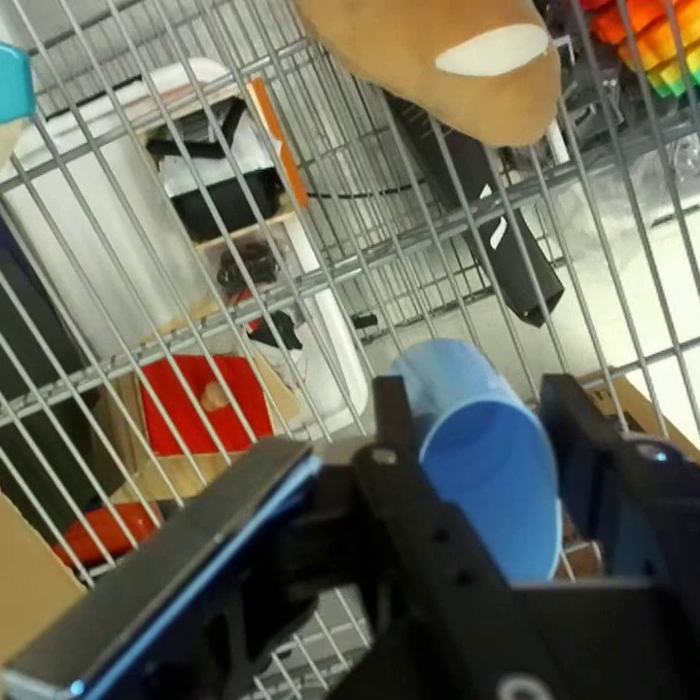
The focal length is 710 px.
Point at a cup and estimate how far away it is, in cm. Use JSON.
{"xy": [487, 455], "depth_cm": 18.1}
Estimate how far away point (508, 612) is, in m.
0.079
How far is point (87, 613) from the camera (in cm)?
8.7
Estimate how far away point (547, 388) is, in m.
0.160
